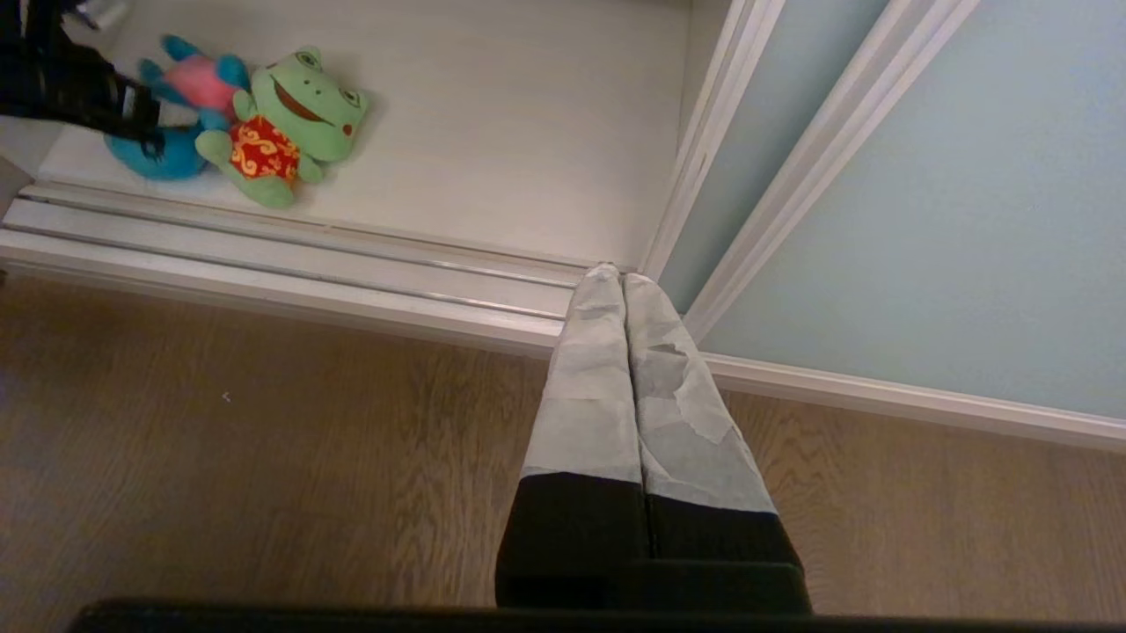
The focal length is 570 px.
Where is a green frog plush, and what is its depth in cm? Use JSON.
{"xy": [299, 112], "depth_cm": 67.3}
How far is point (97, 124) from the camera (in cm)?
54.1
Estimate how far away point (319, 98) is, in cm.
68.2
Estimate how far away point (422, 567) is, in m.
0.667
